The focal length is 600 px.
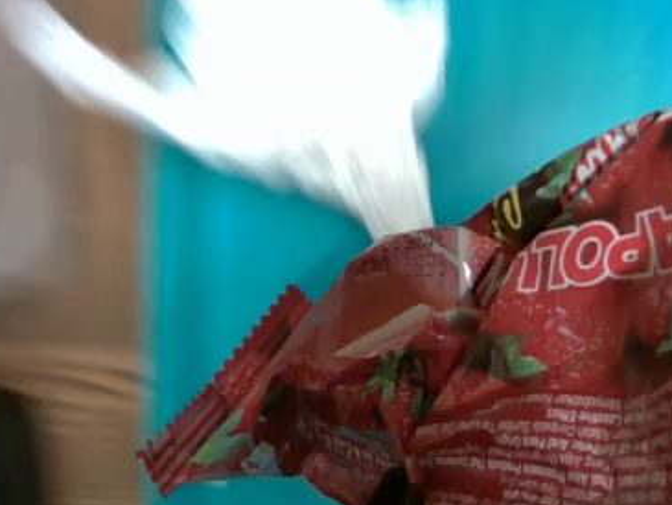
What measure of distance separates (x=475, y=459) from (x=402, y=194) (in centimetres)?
13.6

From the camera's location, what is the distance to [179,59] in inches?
8.51

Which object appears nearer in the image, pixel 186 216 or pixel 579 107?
pixel 579 107

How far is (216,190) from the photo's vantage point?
8.56 inches

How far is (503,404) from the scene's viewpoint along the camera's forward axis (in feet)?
0.252

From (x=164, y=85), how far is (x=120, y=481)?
14.4 cm

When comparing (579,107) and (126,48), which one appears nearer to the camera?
(579,107)

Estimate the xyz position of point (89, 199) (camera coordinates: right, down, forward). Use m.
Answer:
(-0.087, -0.018, 0.229)

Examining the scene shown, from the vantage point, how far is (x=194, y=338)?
0.219m

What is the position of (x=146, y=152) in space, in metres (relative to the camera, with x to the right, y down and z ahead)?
(-0.066, -0.035, 0.224)

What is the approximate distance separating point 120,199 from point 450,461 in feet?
0.591

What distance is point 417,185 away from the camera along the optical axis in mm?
202

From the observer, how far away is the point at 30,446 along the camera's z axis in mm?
231

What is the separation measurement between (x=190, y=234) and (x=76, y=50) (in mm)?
77

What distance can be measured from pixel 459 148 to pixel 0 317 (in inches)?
6.98

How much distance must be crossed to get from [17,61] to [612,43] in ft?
0.677

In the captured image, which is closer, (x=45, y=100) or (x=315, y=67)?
(x=315, y=67)

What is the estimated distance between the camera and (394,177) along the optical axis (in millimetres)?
204

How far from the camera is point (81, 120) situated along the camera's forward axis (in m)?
0.229

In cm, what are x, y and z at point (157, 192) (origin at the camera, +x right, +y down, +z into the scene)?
(-6.1, -2.0, 22.1)

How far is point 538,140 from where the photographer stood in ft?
0.642
